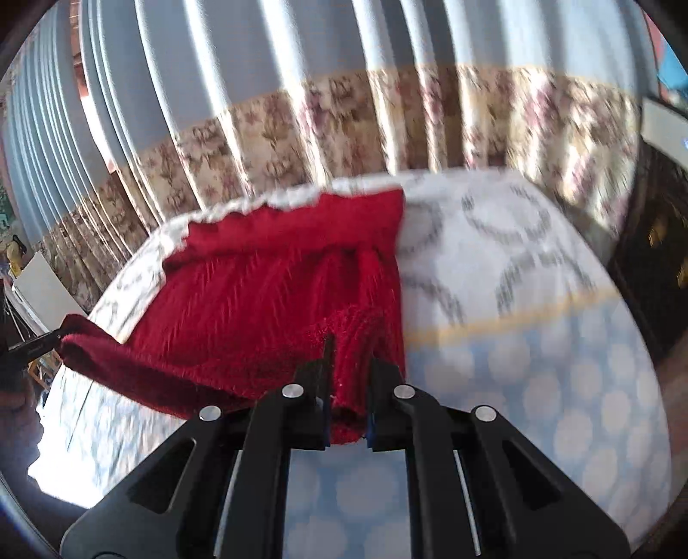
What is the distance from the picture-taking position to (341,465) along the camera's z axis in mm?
171

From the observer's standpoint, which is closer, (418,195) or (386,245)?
(386,245)

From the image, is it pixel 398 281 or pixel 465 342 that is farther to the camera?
pixel 398 281

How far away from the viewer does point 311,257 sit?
0.346 metres

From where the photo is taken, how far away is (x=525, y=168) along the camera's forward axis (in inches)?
19.30

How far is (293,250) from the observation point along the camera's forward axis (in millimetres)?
363

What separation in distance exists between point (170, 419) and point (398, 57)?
773 millimetres

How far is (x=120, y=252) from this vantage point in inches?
40.39

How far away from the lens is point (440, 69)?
45.5 centimetres

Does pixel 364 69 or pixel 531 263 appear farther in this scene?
pixel 364 69

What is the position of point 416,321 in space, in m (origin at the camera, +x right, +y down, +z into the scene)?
(0.072, 0.047, 0.261)

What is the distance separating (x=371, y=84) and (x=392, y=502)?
0.727 metres

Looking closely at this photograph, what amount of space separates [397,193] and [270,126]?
49.3 cm

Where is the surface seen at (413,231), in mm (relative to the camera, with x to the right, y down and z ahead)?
(99, -63, 374)

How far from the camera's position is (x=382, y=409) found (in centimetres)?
7.2

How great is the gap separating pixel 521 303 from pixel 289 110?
0.738 m

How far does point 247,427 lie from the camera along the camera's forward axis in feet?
0.212

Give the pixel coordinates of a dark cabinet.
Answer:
[658,241]
